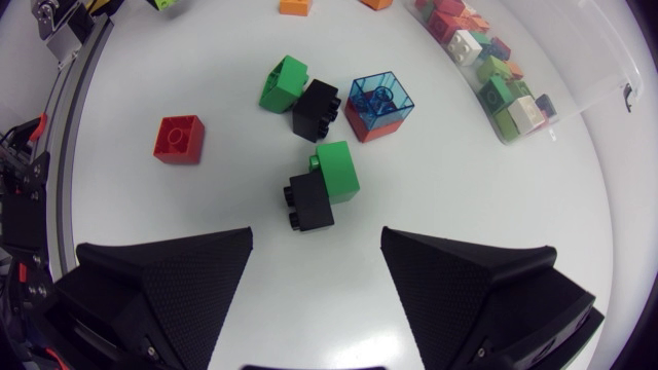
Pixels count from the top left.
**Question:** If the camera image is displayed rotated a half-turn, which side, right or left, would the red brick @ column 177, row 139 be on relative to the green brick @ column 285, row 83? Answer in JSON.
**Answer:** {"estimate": "right"}

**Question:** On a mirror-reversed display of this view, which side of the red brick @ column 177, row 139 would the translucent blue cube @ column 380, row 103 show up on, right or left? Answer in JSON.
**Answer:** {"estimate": "left"}

